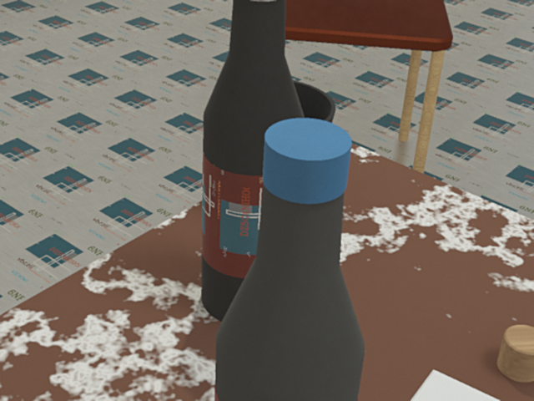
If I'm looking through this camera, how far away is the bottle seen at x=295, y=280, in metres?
0.308 meters
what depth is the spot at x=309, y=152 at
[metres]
0.286 meters
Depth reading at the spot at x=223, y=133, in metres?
0.486 meters
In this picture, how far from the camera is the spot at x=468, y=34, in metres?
3.118 meters
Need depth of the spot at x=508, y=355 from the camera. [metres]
0.523 meters
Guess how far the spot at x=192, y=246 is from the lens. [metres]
0.628 meters
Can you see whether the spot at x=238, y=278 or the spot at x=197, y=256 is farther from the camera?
the spot at x=197, y=256
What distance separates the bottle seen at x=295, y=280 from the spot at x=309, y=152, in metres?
0.050 meters
